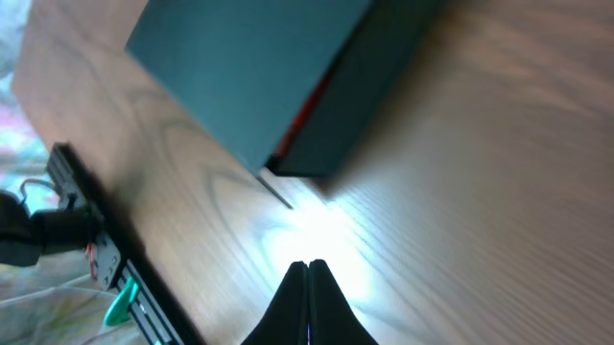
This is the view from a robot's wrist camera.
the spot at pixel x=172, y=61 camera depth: 26.7 centimeters.
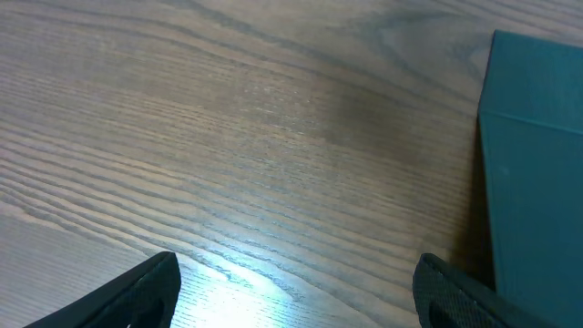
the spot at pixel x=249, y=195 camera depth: 26.6 centimeters.
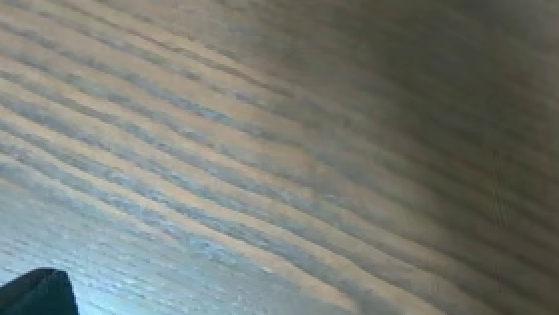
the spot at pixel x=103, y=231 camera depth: 27.5 centimeters.
